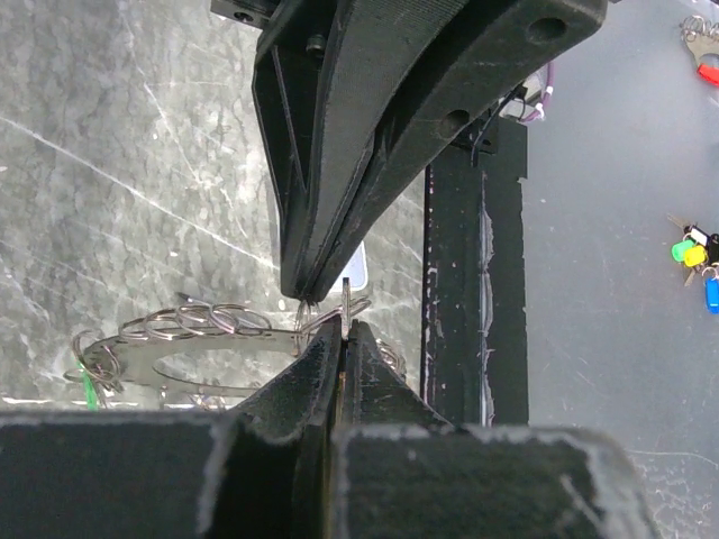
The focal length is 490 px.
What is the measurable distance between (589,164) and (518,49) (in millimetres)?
546

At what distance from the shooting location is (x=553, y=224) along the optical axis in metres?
0.541

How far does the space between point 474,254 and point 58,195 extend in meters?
0.367

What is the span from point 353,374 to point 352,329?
0.108 ft

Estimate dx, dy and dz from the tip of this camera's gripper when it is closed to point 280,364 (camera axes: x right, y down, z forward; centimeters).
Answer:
(-6.2, 6.0, 25.2)

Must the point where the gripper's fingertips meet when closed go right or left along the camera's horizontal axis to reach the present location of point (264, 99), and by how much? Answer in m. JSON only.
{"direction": "left", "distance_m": 0.029}

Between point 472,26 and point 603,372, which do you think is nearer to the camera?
point 472,26

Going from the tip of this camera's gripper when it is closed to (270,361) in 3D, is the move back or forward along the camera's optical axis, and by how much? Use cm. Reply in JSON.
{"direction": "forward", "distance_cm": 25.0}

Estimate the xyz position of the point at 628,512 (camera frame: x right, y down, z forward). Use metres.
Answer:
(0.017, 0.016, 0.030)

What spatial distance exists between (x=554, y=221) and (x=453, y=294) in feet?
0.540

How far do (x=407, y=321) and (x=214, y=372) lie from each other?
17.6 cm

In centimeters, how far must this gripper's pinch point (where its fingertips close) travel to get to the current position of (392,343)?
29.9

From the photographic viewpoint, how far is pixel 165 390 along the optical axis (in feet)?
1.202

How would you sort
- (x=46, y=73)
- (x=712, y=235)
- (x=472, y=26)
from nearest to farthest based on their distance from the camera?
1. (x=472, y=26)
2. (x=46, y=73)
3. (x=712, y=235)

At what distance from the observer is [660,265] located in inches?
23.56

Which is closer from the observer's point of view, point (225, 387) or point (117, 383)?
point (117, 383)

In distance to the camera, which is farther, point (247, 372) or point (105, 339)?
point (247, 372)

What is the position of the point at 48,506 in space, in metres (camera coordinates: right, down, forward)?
(-0.020, 0.015, 0.031)

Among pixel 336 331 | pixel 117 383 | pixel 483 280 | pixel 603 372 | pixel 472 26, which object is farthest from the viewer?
pixel 603 372

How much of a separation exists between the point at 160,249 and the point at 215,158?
0.298 feet

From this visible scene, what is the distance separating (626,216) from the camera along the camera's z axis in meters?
0.591

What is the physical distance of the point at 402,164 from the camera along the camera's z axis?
0.436ft

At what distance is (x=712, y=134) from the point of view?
70.3cm

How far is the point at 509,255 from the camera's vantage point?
508mm

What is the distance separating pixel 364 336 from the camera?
4.98 inches

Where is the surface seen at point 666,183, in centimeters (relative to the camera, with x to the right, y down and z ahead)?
(41.1, -11.5, 63.6)

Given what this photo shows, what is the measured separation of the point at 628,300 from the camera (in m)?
0.565
